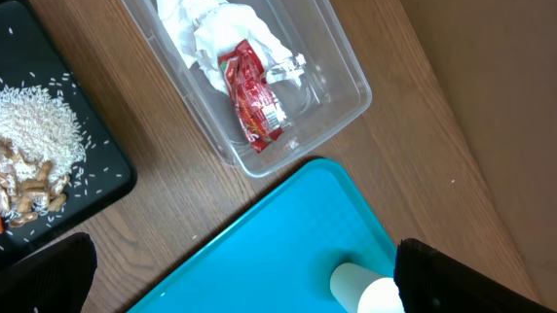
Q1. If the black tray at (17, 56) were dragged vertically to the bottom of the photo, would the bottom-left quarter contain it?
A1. yes

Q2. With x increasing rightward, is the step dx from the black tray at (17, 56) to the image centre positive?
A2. yes

